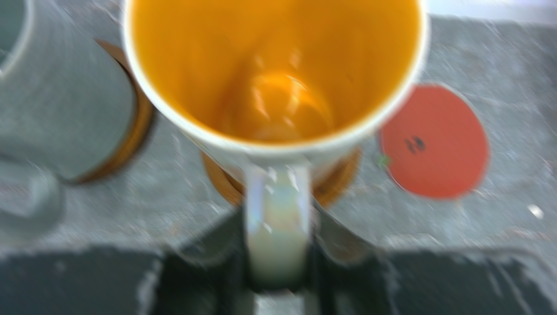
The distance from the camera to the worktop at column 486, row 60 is 21.8 cm.
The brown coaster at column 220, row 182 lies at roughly 18.5 cm from the camera.
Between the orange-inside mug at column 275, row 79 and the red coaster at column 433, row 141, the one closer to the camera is the orange-inside mug.
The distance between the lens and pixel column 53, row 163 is 15.7 cm.
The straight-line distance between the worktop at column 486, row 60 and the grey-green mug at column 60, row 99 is 28.2 cm.
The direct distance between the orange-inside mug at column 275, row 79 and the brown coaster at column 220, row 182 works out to 7.4 cm.
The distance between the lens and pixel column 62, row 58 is 13.2 cm.
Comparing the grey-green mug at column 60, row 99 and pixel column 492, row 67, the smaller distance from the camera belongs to the grey-green mug at column 60, row 99.
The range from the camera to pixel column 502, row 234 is 18.9 cm.
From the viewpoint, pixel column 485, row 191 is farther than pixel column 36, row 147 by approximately 5.5 cm.
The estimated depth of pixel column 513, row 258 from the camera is 3.3 cm.
